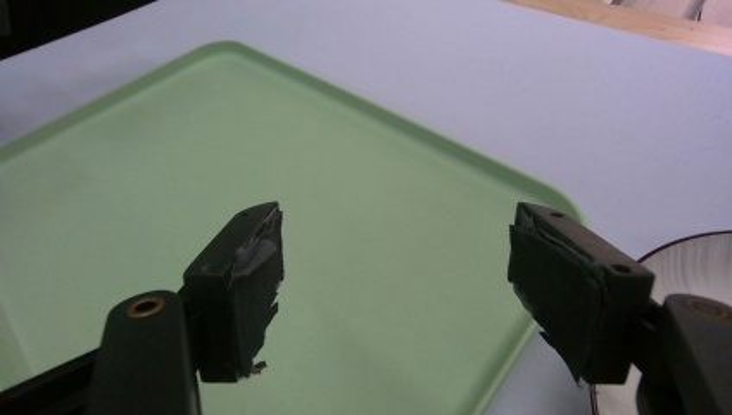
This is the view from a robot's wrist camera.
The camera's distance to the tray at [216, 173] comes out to 27.1 cm.
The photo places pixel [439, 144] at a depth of 26.0 cm.
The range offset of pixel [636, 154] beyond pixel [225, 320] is 17.9 cm.
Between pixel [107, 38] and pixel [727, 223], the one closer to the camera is pixel [727, 223].
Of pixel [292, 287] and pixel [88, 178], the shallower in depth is pixel [292, 287].
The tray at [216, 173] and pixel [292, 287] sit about 11.6 cm from each other.
